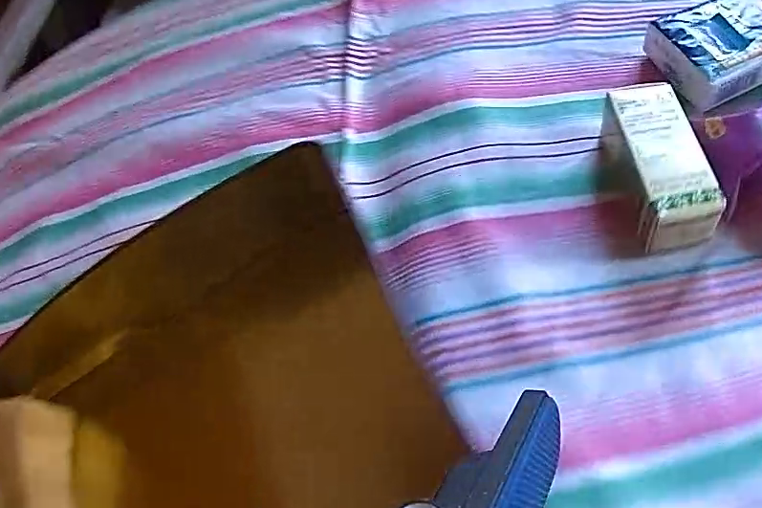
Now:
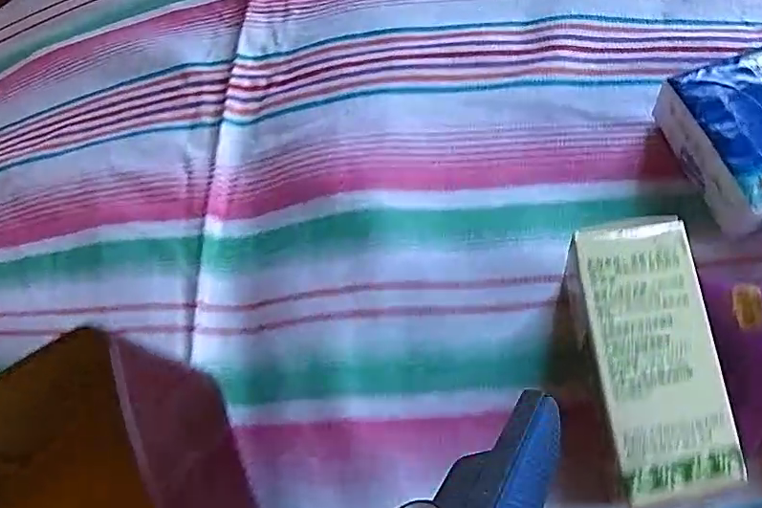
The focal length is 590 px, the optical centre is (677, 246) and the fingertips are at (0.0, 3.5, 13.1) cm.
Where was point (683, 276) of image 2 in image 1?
[674, 108]
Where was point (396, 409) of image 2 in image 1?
[502, 211]
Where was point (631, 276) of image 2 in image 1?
[643, 108]
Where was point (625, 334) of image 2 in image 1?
[644, 134]
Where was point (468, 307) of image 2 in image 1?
[542, 155]
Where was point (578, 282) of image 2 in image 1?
[613, 116]
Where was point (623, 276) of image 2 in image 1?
[639, 108]
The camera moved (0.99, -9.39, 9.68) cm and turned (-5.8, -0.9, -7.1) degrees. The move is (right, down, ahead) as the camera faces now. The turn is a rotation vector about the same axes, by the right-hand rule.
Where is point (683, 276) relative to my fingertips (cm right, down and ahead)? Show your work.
Same point in image 1: (674, 108)
Lens distortion: small
Corrected for the turn = (674, 108) rotated by (5.8, 0.9, 7.1) degrees = (705, 45)
Disparity in y = 45 - 276 = -231 px
Pixels from centre = 45 - 246 = -201 px
Depth = (focal length * move down - pixels from centre * move ahead) / disparity = (590 * (-9.39) - (-201) * 9.68) / (-231) = (-5540.1 - (-1945.68)) / (-231) = -3594.42 / (-231) = 15.6 cm
Right of the camera = (x - centre x) * depth / focal length = (683 - 677) * 15.6 / 590 = 0.2 cm
Down from the camera = (y - centre y) * depth / focal length = (276 - 246) * 15.6 / 590 = 0.8 cm
Offset = (right, down, depth) - fingertips = (0.2, 0.8, 15.6) - (0.0, 3.5, 13.1) = (0.2, -2.7, 2.5) cm
Between the fingers? no
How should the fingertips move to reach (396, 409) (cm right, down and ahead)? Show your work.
Same point in image 1: (502, 211)
Lens distortion: too large to triangulate
Depth by eye ~ 14.7 cm
Right of the camera ~ -7.8 cm
Down from the camera ~ 4.5 cm
Offset = (right, down, depth) - fingertips = (-7.8, 4.5, 14.7) - (0.0, 3.5, 13.1) = (-7.8, 1.0, 1.6) cm
Between the fingers? no
